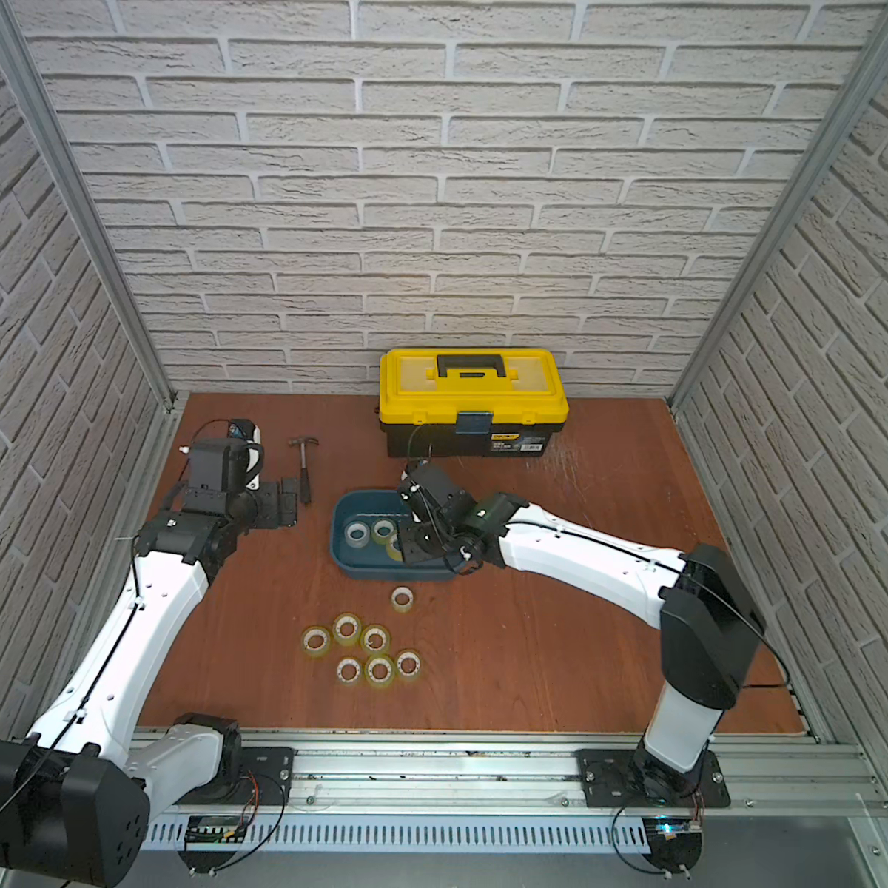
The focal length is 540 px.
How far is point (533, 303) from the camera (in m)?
1.08
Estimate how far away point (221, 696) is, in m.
0.83
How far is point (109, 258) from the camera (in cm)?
97.4
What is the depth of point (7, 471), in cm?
75.6
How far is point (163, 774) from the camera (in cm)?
52.0
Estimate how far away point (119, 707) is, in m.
0.42
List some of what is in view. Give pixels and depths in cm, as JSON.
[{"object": "yellow tape roll seven", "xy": [348, 670], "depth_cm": 84.8}, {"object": "yellow black toolbox", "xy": [433, 402], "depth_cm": 100.5}, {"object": "grey claw hammer", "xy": [300, 442], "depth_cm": 112.9}, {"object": "yellow tape roll two", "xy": [314, 641], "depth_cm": 87.5}, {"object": "yellow tape roll three", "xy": [348, 627], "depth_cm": 88.9}]
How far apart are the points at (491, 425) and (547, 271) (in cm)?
31.5
